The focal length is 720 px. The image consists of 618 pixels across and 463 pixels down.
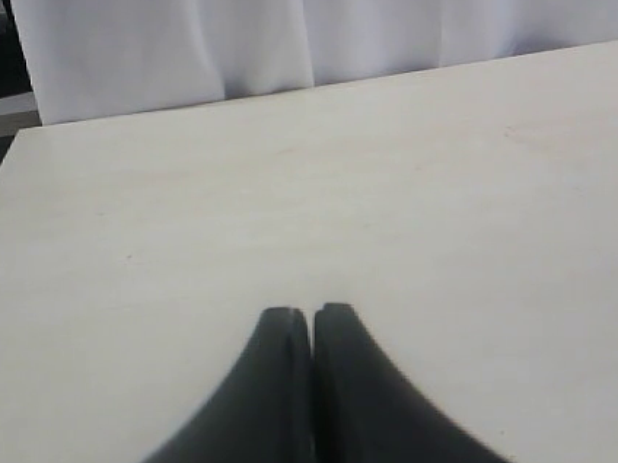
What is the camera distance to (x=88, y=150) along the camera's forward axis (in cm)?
62.6

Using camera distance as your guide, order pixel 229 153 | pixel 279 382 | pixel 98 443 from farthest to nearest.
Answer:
pixel 229 153, pixel 98 443, pixel 279 382

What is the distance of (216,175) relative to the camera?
1.856 feet

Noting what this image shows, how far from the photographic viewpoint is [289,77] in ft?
2.18

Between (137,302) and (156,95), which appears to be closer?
(137,302)

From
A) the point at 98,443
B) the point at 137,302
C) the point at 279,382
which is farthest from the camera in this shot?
the point at 137,302

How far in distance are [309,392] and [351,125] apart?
521mm

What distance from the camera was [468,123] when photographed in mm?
594

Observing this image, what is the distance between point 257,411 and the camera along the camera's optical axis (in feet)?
0.27

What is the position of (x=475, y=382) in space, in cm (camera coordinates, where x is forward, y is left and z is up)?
(36.3, -8.3, -7.5)

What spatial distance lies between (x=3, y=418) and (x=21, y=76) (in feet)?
1.65

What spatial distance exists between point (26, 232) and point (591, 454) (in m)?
0.40

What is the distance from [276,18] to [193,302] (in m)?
0.30

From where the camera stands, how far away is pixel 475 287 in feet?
1.39

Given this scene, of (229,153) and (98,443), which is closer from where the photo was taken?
(98,443)

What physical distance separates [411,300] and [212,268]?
0.433 feet

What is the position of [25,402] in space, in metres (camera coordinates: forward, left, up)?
(0.386, 0.150, -0.090)

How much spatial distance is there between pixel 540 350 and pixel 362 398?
316mm

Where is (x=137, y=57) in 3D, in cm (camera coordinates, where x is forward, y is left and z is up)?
(63.7, 15.3, 15.6)

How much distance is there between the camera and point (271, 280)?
448mm

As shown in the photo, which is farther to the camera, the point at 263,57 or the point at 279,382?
the point at 263,57

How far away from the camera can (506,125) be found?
0.58 meters

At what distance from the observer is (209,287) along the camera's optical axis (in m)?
0.45
